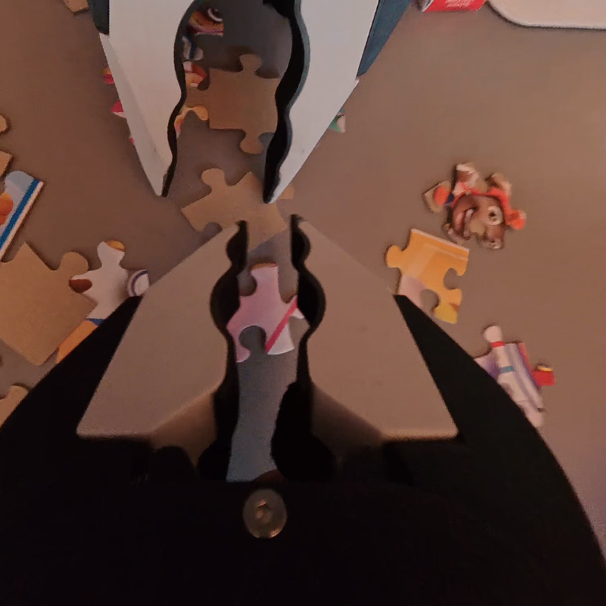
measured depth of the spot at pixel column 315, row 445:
170 millimeters.
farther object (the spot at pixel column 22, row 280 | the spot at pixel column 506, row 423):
The spot at pixel column 22, row 280.
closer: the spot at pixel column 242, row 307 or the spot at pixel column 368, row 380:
The spot at pixel column 368, row 380.
